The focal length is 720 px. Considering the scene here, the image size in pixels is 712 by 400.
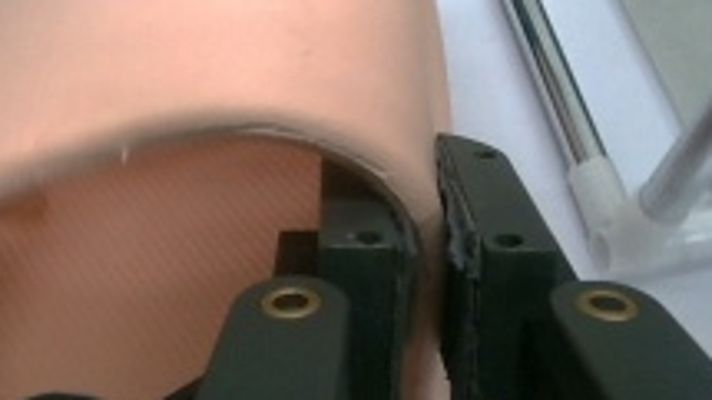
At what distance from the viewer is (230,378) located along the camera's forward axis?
6.5 centimetres

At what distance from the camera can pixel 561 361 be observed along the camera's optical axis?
0.238 ft

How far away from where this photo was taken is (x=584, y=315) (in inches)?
2.91

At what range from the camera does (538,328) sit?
0.079 m

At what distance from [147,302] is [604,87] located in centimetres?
12.9

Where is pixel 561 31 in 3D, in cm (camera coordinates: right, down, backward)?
(5.8, -4.8, -20.2)

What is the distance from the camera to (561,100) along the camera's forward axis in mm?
188

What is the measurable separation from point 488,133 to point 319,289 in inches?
4.59

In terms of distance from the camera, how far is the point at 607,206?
0.544ft

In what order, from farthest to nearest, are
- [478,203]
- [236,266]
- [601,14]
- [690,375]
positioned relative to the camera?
[601,14]
[236,266]
[478,203]
[690,375]

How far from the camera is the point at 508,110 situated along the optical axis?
189mm

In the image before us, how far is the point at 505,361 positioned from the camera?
0.084 m

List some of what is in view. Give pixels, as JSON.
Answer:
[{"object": "pink slide sandal", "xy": [157, 57]}]

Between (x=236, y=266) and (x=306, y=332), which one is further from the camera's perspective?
(x=236, y=266)

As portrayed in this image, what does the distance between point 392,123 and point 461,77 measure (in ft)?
0.327

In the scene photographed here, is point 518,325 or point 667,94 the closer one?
point 518,325

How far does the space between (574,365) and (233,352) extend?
33mm

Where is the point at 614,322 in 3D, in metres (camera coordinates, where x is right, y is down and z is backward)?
(0.026, 0.012, -0.073)
